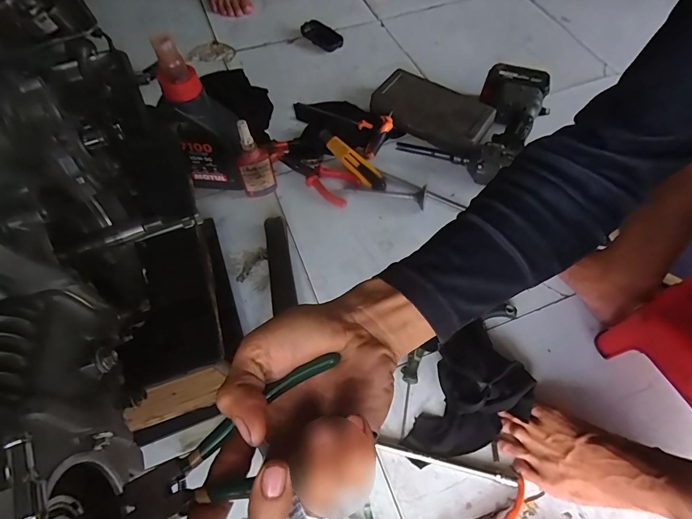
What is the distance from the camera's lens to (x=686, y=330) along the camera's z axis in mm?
436

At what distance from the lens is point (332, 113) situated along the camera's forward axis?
760 mm

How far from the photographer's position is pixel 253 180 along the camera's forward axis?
629 millimetres

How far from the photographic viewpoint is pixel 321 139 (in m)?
0.722

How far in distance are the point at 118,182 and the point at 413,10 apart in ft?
2.901

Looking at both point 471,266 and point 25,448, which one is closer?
point 25,448

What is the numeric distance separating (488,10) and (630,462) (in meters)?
0.988

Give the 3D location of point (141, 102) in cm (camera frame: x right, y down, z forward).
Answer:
(-41.3, -31.7, 76.7)

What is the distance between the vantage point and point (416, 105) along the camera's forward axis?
0.716 meters

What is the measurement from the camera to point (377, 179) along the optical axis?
2.178 ft

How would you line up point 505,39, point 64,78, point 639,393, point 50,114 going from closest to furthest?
point 50,114, point 639,393, point 64,78, point 505,39

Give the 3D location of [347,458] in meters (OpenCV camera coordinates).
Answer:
(0.001, 0.096, 0.186)

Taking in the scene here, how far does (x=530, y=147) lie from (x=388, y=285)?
169mm

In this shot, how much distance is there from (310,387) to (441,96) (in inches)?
26.18

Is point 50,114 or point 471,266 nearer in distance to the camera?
point 471,266

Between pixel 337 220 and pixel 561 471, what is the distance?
0.454 m

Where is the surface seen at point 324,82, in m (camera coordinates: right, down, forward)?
(-0.048, -0.397, 0.850)

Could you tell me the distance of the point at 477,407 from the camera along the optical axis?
463mm

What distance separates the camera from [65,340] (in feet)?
0.821

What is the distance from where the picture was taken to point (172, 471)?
20.8cm

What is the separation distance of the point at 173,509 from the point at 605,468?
16.88 inches

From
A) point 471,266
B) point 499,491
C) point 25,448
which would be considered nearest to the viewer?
point 25,448

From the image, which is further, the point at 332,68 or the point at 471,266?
the point at 332,68
